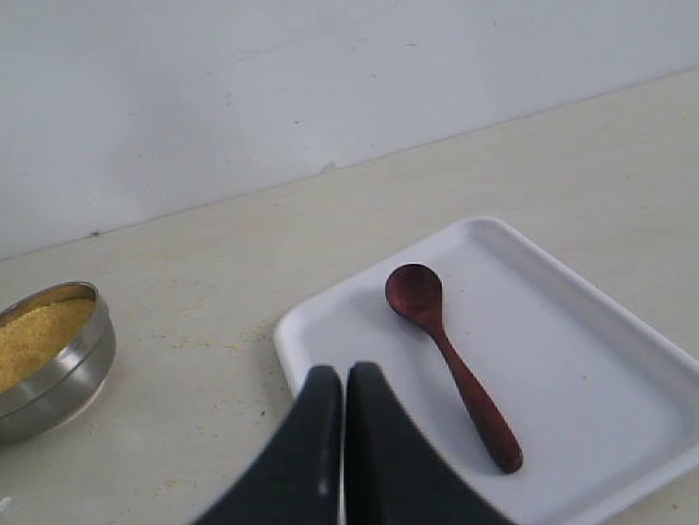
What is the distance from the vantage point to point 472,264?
1.573 ft

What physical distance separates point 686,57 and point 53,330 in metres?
0.618

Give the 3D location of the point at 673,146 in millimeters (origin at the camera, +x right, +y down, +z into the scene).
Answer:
(259, -93, 512)

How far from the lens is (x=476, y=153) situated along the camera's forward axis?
623mm

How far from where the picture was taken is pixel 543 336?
0.396m

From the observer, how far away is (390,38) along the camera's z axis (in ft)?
2.018

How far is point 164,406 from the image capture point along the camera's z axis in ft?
1.564

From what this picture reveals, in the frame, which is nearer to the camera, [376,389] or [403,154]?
[376,389]

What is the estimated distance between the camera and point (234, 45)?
64.1 centimetres

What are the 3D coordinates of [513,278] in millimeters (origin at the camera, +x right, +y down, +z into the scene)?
(115, 11, 450)

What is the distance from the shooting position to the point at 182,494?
399 mm

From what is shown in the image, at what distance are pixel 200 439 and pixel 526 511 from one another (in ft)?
0.727

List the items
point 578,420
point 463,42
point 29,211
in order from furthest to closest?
point 29,211
point 463,42
point 578,420

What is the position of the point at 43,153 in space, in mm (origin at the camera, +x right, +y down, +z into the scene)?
(-361, -129, 750)

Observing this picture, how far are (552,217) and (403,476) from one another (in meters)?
0.442

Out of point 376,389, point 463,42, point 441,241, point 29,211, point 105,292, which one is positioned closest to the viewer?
point 376,389

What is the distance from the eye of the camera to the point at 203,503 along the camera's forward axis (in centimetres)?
38.8

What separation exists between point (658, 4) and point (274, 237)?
41.0 cm

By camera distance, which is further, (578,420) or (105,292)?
(105,292)

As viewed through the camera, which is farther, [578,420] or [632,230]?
[632,230]

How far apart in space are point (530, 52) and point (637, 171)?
17.4 centimetres

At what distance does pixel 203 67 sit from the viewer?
2.163 feet

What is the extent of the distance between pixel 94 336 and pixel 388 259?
0.234m
